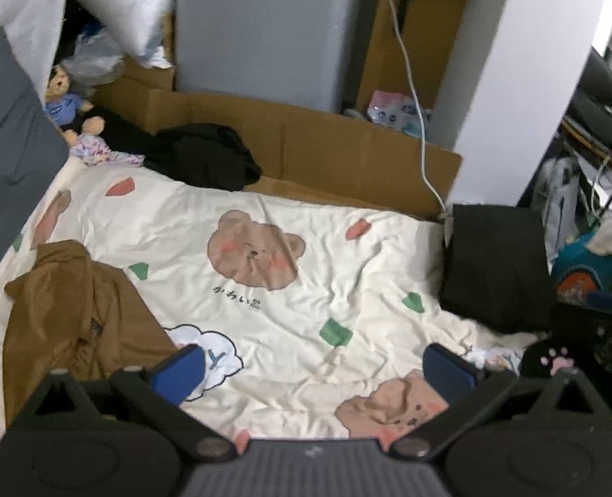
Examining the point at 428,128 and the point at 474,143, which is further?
the point at 428,128

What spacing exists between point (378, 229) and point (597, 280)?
20.82 inches

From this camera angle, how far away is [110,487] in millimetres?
40

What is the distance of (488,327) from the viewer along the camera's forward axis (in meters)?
0.637

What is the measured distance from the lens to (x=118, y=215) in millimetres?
700

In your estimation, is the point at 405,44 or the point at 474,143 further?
the point at 405,44

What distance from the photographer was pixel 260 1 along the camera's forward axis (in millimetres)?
660

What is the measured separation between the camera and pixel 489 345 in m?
0.608

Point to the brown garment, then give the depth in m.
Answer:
(73, 315), 0.522 m

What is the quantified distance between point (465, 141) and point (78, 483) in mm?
857

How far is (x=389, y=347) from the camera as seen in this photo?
596 mm

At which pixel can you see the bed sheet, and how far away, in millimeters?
[316,264], 713 millimeters

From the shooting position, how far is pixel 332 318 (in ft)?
2.044

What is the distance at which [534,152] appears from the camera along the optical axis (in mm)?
679

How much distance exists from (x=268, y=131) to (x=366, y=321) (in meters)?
0.544

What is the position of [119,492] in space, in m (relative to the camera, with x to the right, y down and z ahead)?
(-0.031, 0.040, 0.039)

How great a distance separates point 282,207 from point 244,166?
172 mm

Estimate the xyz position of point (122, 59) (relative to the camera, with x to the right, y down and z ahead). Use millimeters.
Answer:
(-495, -516, 721)

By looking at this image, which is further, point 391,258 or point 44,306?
point 391,258
